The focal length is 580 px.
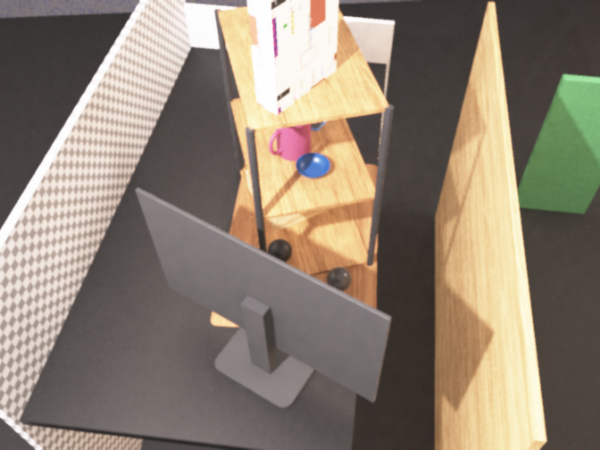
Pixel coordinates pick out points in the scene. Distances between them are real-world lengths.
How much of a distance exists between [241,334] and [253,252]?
1.471 ft

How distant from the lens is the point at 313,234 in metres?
1.661

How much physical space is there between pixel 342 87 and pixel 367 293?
57.5cm

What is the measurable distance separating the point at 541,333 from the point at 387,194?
99.2cm

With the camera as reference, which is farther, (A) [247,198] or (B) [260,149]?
(A) [247,198]

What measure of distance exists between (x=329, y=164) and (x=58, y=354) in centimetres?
80.3

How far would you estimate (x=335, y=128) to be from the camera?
1.544m

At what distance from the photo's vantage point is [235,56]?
129.6 centimetres

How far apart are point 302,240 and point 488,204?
1.757 ft

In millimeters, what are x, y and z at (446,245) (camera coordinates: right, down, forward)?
(597, 85, 2348)

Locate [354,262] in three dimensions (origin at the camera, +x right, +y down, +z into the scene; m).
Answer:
(0.148, 0.104, 1.595)

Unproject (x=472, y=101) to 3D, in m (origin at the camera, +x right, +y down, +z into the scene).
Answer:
(0.621, -0.445, 2.072)

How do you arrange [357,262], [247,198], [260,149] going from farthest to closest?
[247,198]
[357,262]
[260,149]

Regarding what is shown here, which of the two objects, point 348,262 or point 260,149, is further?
point 348,262

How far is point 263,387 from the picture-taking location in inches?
54.16

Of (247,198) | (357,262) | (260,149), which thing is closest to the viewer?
(260,149)

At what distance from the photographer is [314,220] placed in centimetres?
169.4

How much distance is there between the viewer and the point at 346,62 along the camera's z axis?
1280 mm

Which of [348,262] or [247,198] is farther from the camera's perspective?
[247,198]

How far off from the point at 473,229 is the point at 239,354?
0.842 metres

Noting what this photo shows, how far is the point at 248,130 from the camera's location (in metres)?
1.142

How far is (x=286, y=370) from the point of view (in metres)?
1.400

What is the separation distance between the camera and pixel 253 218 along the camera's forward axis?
1703 mm
